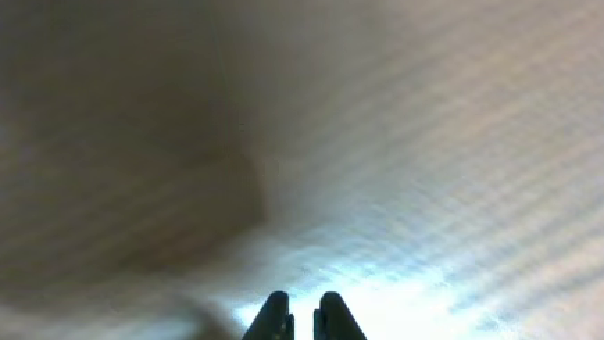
Query: For this image, determine the depth of the spot at pixel [564, 224]. Give it in centimeters.
Result: 13.9
Query: Give the 3D distance separating the spot at pixel [576, 272] and the spot at pixel [243, 274]. Give it in centimeters.
Result: 10.4
Query: Please identify which of the spot at pixel [576, 272] and the spot at pixel [206, 78] is nearest the camera.
Result: spot at pixel [206, 78]
